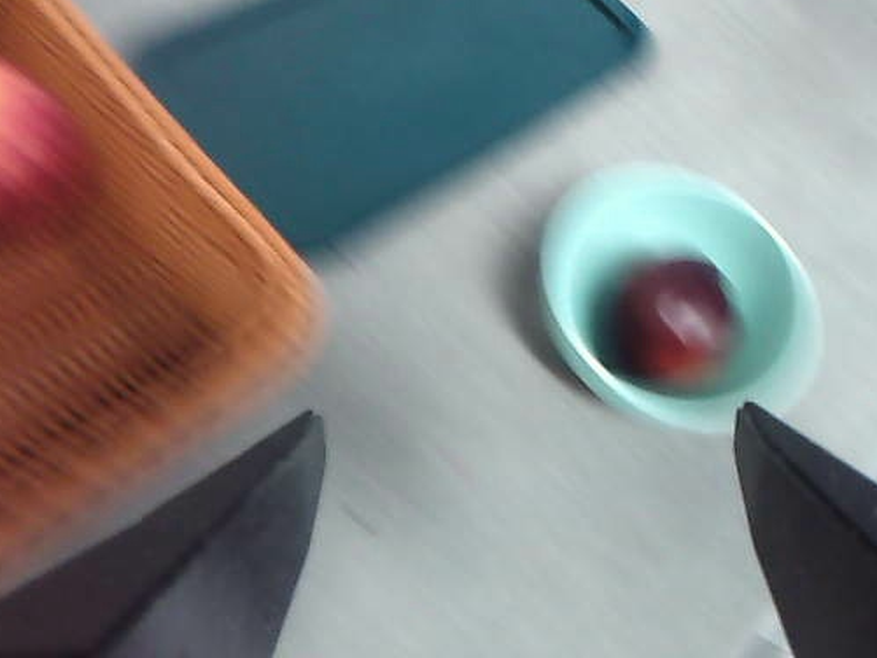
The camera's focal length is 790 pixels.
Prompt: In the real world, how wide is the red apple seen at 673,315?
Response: 5.3 cm

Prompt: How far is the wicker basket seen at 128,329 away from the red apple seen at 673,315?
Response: 22.7 cm

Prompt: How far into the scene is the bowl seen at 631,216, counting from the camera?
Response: 39.6 cm

